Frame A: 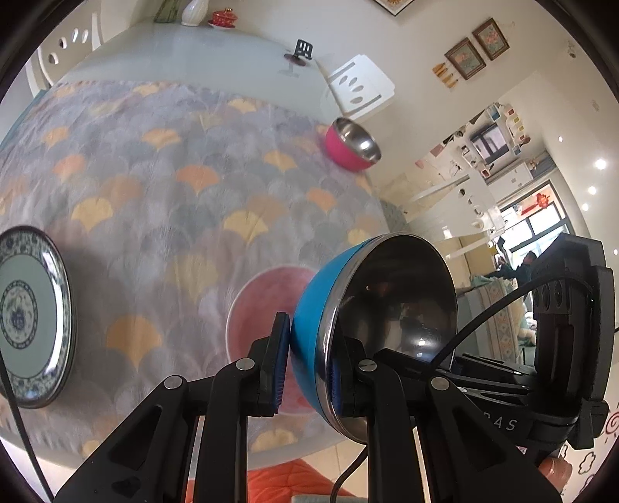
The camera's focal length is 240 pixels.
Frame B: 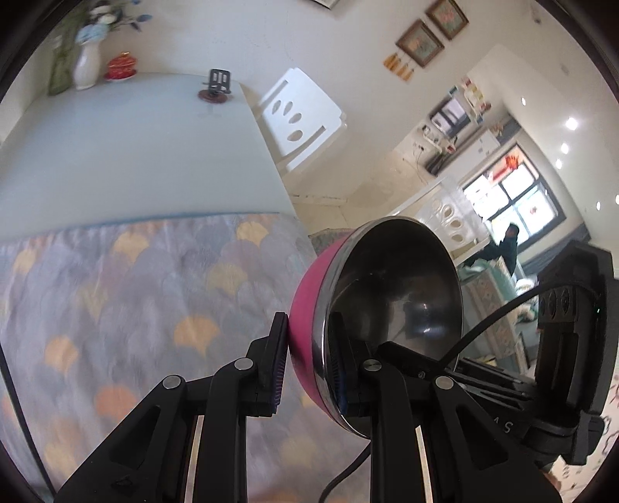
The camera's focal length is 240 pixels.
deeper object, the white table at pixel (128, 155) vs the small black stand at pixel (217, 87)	the small black stand
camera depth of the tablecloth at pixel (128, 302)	22.4 centimetres
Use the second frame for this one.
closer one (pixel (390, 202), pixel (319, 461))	pixel (319, 461)
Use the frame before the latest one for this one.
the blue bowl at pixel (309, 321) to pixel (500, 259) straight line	332.0 centimetres
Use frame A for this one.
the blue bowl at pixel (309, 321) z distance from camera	10.0 centimetres
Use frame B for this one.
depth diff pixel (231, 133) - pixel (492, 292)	-79.2 centimetres
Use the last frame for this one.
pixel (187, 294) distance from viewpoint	27.1 centimetres
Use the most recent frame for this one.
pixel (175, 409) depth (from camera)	5.1 centimetres
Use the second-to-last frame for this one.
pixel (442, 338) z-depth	14.5 centimetres
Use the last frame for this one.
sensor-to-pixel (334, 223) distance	172.0 centimetres
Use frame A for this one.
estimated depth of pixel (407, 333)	16.1 centimetres
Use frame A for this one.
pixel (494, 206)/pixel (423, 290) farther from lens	pixel (494, 206)
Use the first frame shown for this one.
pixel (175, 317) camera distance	19.5 centimetres
